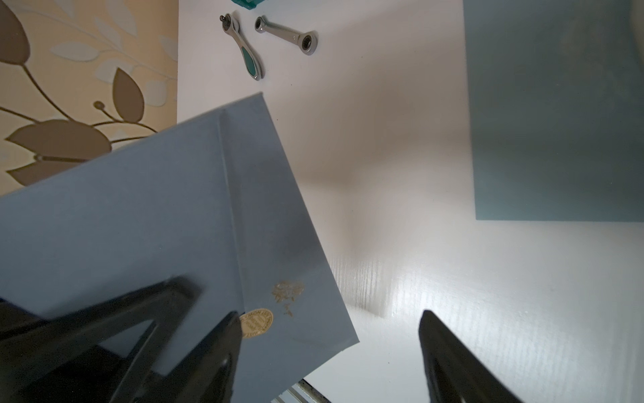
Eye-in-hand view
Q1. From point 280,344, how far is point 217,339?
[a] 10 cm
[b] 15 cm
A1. [a] 10 cm

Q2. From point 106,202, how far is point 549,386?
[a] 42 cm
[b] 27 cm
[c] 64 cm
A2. [b] 27 cm

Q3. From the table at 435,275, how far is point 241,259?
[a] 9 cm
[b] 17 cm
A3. [b] 17 cm

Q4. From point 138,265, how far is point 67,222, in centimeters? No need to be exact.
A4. 3 cm

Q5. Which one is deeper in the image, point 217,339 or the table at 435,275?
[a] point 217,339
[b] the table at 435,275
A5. [b] the table at 435,275

